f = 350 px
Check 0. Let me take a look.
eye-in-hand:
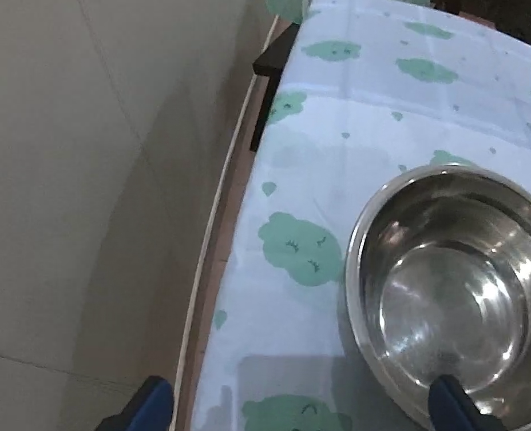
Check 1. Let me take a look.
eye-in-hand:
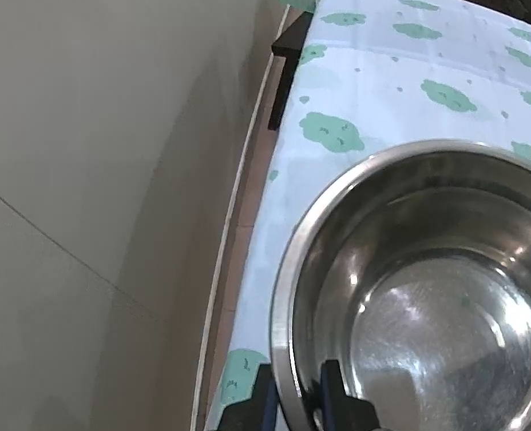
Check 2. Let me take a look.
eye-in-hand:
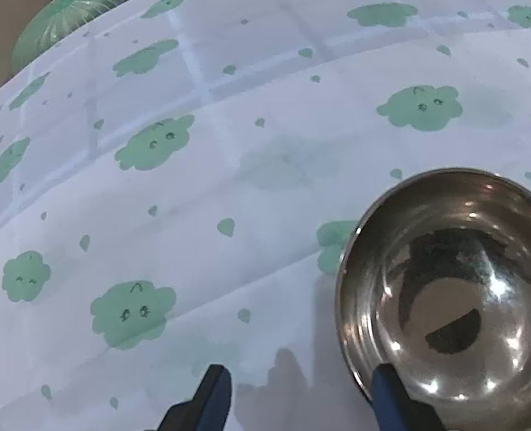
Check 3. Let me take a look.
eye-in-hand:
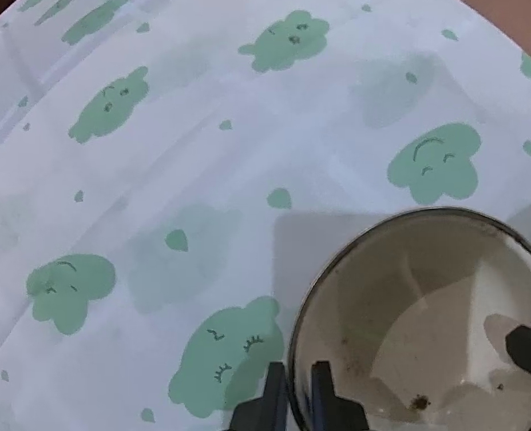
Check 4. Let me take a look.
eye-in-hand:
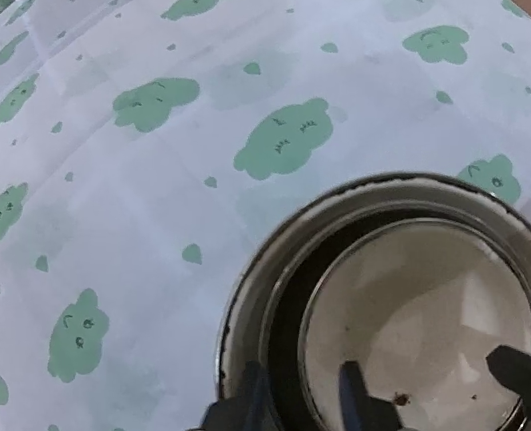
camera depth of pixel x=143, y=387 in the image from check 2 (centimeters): 19.2
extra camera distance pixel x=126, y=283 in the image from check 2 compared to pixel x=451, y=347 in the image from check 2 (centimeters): 7.8
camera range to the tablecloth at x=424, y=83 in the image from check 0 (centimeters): 34.1
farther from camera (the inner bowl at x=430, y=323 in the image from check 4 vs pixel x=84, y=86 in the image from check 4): pixel x=84, y=86 in the image from check 4
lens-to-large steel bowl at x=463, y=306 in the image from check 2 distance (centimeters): 14.8
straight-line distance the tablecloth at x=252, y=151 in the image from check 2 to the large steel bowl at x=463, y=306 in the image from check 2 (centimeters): 16.8
